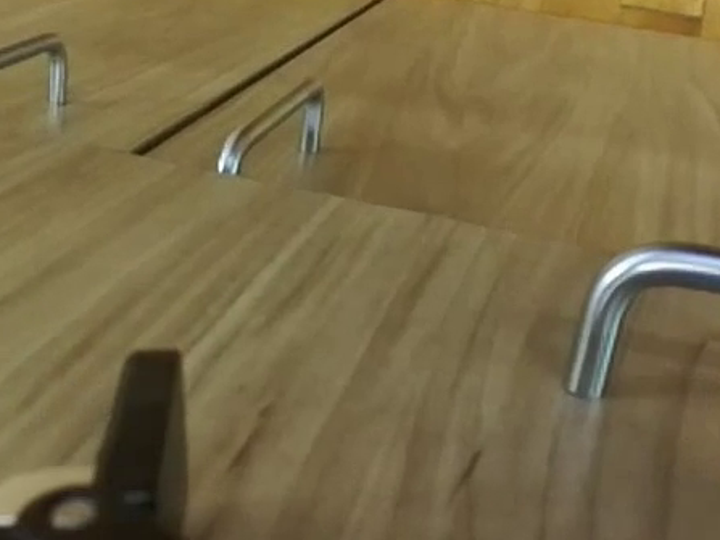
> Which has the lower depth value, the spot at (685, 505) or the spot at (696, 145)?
spot at (685, 505)
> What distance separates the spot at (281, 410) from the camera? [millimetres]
197
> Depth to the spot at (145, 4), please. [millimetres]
694
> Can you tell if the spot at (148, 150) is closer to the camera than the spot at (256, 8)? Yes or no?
yes
